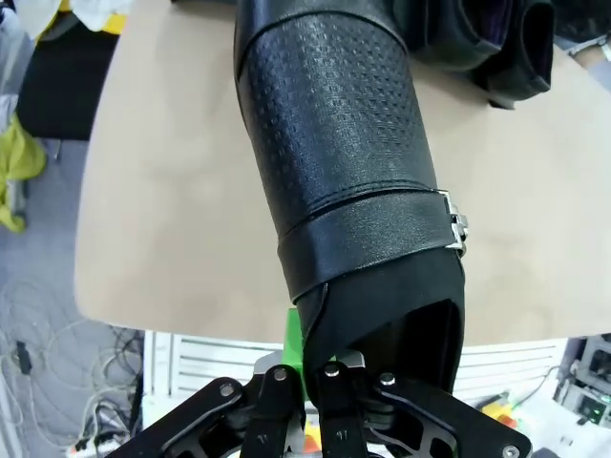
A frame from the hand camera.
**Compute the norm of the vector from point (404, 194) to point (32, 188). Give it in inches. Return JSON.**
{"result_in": 56.4}

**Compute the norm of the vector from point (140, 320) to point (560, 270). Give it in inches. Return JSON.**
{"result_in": 27.8}

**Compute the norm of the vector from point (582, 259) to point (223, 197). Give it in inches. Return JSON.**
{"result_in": 27.6}

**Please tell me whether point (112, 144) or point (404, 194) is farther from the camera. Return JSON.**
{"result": "point (112, 144)"}

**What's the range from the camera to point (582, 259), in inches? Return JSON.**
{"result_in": 22.1}

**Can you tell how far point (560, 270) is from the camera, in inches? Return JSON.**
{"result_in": 21.4}

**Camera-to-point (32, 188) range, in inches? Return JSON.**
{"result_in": 40.5}

